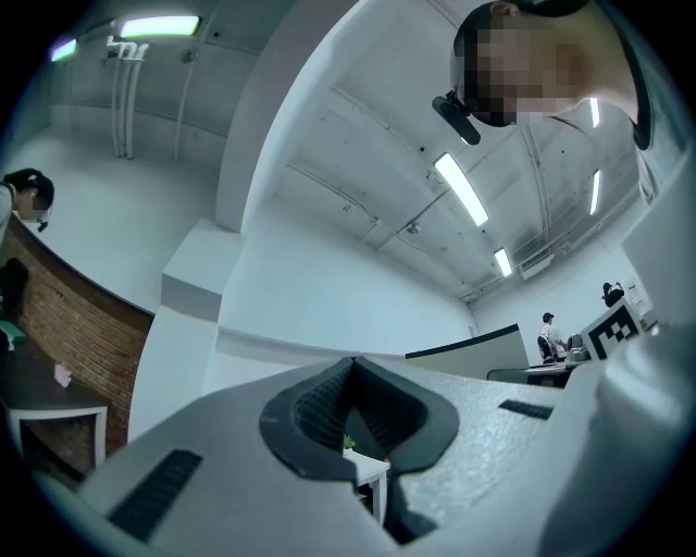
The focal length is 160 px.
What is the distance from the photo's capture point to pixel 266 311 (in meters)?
1.13

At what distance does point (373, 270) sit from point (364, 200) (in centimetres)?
99.4

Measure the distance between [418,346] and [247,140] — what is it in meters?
2.55

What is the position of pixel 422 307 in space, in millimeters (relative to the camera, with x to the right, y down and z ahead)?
(1207, 517, 2563)

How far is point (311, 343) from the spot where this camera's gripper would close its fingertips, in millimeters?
1231

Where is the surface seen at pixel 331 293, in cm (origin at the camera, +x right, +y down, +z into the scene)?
(-18.1, 16.8, 160.0)

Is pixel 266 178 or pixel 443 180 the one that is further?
pixel 443 180

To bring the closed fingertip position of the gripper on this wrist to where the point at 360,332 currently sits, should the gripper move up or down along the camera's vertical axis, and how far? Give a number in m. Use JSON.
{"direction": "down", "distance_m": 0.496}

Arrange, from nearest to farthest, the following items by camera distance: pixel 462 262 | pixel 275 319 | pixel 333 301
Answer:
pixel 275 319 < pixel 333 301 < pixel 462 262

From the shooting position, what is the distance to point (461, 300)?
4214mm

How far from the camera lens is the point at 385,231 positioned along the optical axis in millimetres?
2339

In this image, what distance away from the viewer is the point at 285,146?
3.652 ft

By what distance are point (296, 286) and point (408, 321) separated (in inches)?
60.88

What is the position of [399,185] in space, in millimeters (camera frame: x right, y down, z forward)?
(679, -1231, 2012)

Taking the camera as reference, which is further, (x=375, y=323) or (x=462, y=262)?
(x=462, y=262)

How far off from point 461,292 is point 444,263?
1.31 metres

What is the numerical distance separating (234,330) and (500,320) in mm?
5617

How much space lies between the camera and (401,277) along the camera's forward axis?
8.671 feet

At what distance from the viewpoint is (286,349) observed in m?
1.20

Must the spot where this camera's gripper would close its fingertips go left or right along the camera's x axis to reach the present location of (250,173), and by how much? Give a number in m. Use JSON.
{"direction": "left", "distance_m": 0.577}

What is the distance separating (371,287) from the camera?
79.73 inches

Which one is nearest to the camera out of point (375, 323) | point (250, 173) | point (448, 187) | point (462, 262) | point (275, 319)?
point (250, 173)

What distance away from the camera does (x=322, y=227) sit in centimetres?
208.4

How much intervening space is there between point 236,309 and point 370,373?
1.22 m

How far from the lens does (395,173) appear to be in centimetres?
188.4

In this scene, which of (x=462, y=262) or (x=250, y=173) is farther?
(x=462, y=262)

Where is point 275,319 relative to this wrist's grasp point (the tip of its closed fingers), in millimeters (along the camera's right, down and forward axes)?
(-556, 268, 1030)
